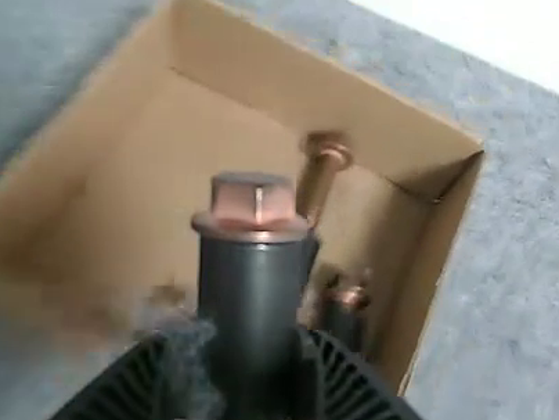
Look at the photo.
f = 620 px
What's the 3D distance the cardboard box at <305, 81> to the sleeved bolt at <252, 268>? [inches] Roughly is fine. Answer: 8 inches.
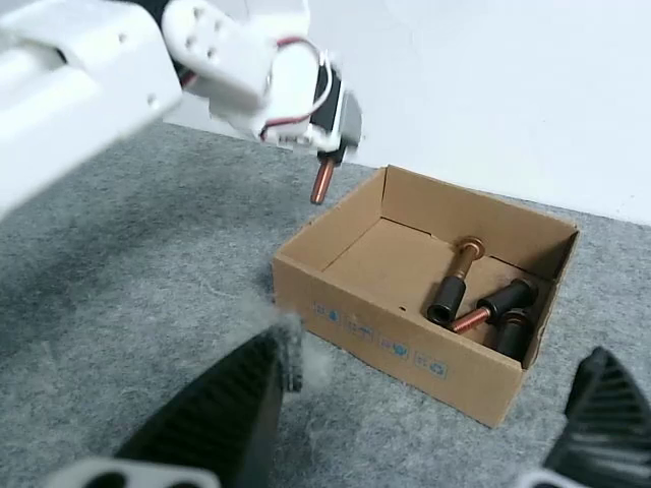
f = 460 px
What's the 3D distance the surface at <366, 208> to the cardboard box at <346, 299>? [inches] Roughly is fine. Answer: 6 inches.
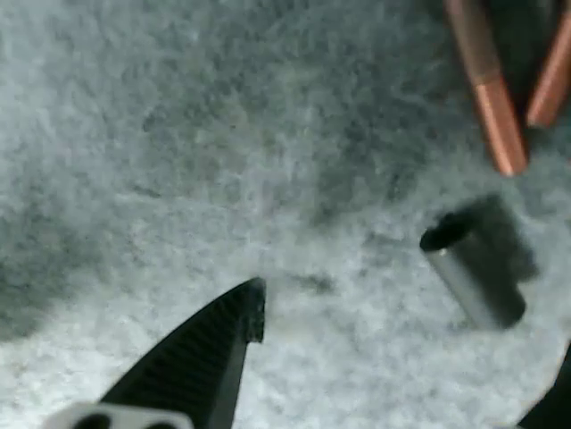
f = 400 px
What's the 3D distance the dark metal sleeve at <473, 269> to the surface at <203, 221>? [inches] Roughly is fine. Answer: 4 inches.
